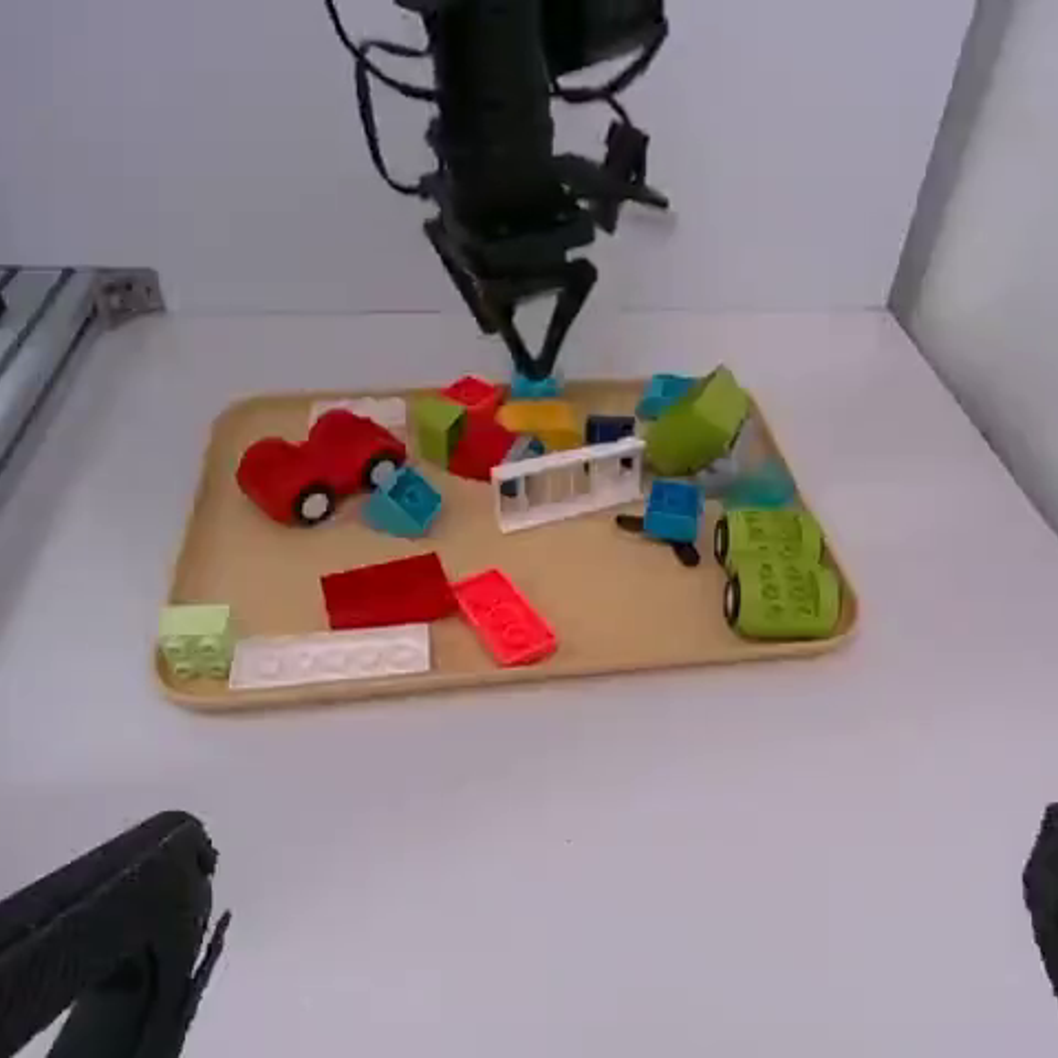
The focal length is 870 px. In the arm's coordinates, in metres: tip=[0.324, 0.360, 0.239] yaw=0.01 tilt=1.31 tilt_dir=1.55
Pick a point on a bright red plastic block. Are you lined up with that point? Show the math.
Bright red plastic block: at (512, 629)
Where the gripper would land if lowered straight down: below the picture
Offset right in the picture: about -0.037 m
Offset up in the picture: about 0.266 m
Picture right, in the arm's axes = (cos(yaw), sin(yaw)) = (cos(0.01), sin(0.01)) = (1.000, 0.010)
Picture up, in the arm's axes = (-sin(yaw), cos(yaw)) = (-0.010, 1.000)
Move = offset right * picture right + offset up * picture up = -0.037 * (1.000, 0.010) + 0.266 * (-0.010, 1.000) = (-0.040, 0.266) m
Target = tip + move = (0.324, 0.360) + (-0.040, 0.266) = (0.284, 0.626) m
Distance to move = sqrt((-0.040)^2 + 0.266^2) = 0.269 m
Lined up (within 0.02 m)? 0.269 >= 0.02, so no
